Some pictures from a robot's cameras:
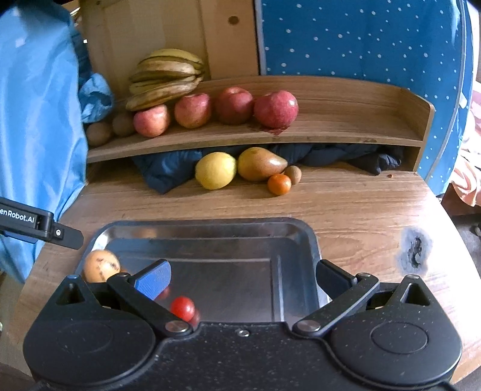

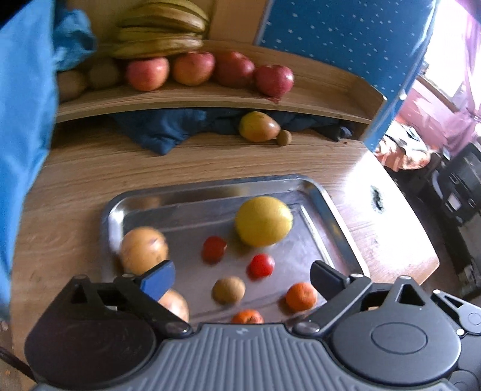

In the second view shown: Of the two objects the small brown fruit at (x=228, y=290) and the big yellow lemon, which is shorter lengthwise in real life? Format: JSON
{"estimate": "small brown fruit"}
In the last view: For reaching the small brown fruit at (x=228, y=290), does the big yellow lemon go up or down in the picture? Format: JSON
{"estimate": "down"}
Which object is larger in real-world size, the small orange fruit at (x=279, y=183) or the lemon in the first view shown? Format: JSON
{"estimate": "lemon"}
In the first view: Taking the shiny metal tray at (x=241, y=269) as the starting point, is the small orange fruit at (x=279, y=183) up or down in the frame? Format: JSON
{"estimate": "up"}
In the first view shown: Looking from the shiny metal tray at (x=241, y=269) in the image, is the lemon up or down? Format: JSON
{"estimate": "up"}
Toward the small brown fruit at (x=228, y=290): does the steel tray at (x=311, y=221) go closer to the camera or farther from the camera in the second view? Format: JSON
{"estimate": "closer"}
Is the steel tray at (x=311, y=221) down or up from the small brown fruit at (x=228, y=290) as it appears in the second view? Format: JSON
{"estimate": "up"}
